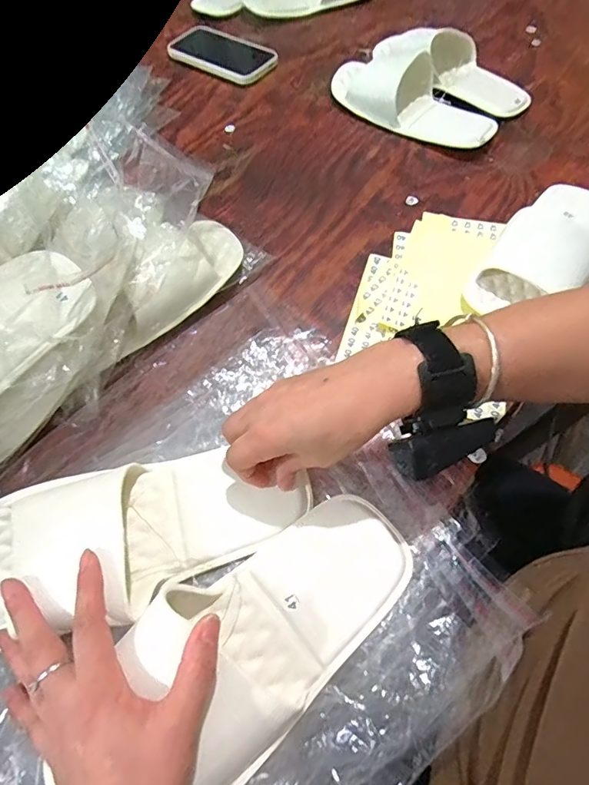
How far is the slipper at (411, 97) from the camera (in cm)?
59.3
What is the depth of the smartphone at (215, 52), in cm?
69.4
